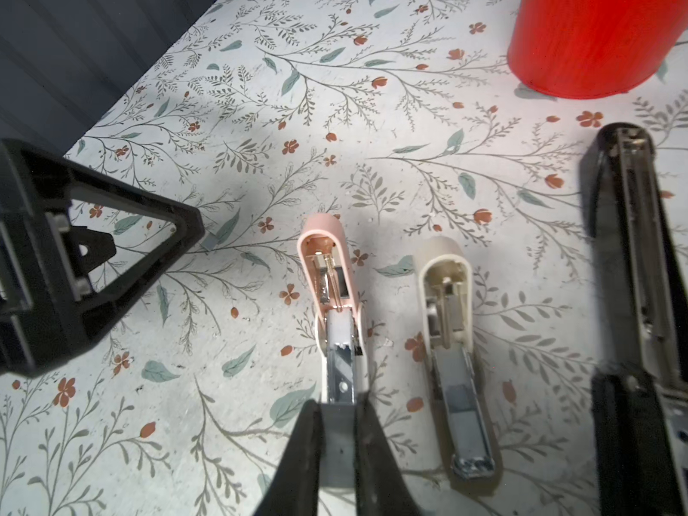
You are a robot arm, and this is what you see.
The picture puts the beige stapler at pixel x=451, y=339 at a depth of 15 centimeters.
Seen from the camera, the surface at x=24, y=295 lies at a depth of 8 centimeters.
The nearer to the camera, of the long black stapler at pixel x=656, y=313 and the surface at x=614, y=92, is the long black stapler at pixel x=656, y=313.
The camera sees the pink stapler at pixel x=334, y=303 at a depth of 17 centimeters.
